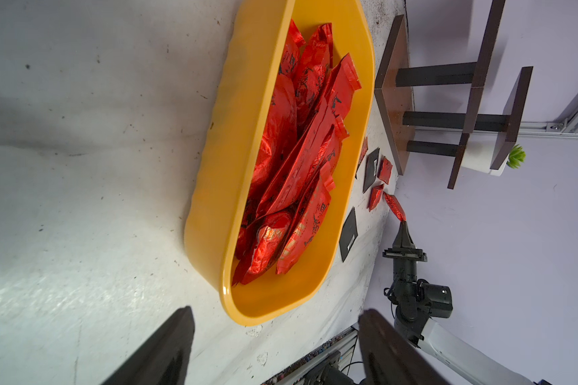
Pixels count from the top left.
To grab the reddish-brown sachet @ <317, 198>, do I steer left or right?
Compared with the jaws, the reddish-brown sachet @ <317, 198> is off to the right.
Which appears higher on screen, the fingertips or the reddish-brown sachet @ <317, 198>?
The reddish-brown sachet @ <317, 198> is higher in the picture.
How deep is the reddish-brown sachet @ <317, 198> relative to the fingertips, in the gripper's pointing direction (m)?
In the gripper's forward direction, the gap from the tips to the reddish-brown sachet @ <317, 198> measures 0.137m.
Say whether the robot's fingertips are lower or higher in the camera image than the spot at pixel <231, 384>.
In the camera image, the robot's fingertips appear higher than the spot at pixel <231, 384>.
